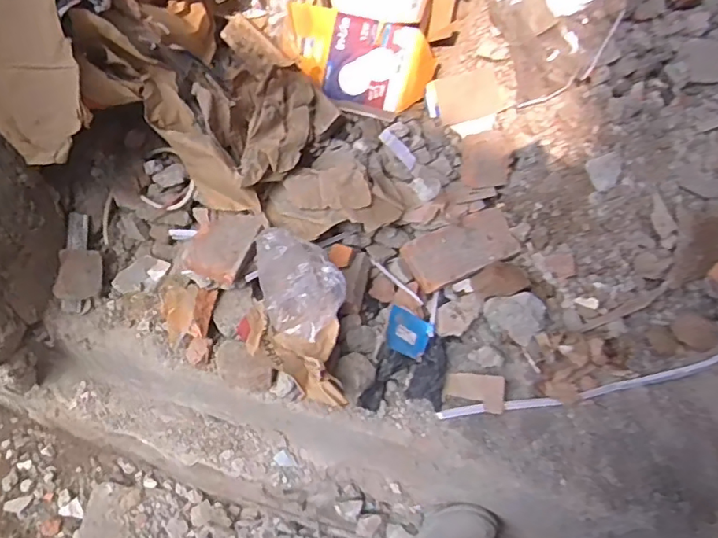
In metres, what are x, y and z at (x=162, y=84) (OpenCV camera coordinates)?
(-0.334, -0.313, 0.924)

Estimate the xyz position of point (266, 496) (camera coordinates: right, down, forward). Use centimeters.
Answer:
(-20.2, 49.5, 119.9)

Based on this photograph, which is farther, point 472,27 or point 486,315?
point 472,27

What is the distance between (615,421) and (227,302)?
67.5 cm

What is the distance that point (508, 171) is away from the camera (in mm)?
1068

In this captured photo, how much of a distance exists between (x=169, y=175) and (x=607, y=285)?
83.0 centimetres

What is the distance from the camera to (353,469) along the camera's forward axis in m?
1.135

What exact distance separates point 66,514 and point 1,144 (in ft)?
3.644

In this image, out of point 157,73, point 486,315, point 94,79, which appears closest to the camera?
point 94,79

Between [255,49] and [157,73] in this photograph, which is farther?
[255,49]

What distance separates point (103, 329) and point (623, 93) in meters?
1.148

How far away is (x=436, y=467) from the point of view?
36.94 inches

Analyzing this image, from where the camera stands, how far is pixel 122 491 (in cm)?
148.2

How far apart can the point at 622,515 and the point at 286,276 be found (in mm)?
612

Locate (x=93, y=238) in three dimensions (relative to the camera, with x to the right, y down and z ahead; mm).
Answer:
(-521, -59, 1057)

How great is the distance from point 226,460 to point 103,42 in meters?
0.836

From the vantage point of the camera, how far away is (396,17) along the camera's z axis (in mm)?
1030

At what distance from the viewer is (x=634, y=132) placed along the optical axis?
1.057m

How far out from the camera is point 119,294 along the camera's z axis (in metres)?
1.031

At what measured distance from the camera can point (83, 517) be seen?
4.769 feet

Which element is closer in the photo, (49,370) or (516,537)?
(516,537)

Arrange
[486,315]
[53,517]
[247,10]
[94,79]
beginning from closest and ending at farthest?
[94,79]
[486,315]
[247,10]
[53,517]

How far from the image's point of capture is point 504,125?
1.102 meters
